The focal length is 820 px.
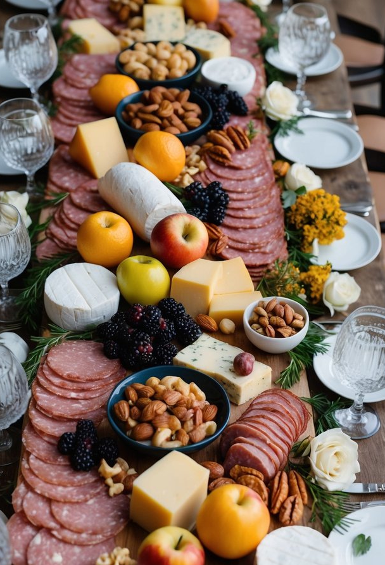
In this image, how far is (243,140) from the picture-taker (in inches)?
99.1

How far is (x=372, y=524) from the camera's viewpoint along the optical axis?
1.68 m

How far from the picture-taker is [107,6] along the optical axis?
3.32 m

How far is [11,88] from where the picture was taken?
119 inches

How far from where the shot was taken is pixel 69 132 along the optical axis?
106 inches

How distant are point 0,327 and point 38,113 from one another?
2.04ft

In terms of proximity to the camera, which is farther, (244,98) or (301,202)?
(244,98)

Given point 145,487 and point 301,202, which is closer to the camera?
point 145,487

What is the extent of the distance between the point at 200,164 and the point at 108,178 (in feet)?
1.04

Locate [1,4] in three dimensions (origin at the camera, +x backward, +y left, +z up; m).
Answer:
(-3.50, 0.82, 1.20)

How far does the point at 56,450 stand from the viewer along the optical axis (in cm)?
171

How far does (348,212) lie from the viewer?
99.6 inches

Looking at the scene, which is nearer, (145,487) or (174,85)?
(145,487)

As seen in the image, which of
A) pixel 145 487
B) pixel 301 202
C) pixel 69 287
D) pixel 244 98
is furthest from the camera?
pixel 244 98

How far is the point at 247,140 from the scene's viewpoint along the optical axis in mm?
2527

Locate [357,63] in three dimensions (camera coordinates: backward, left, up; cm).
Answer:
(-400, -80, 106)

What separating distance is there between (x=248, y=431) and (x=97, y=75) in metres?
1.62

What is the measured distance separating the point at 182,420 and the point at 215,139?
1.07 meters

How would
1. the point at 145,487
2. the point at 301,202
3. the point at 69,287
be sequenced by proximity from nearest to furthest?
the point at 145,487 < the point at 69,287 < the point at 301,202

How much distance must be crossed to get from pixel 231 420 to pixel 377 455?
363mm

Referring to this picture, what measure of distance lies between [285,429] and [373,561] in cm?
31

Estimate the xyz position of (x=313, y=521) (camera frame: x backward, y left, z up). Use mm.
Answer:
(-1653, -244, -482)

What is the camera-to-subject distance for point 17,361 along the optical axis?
1657 mm
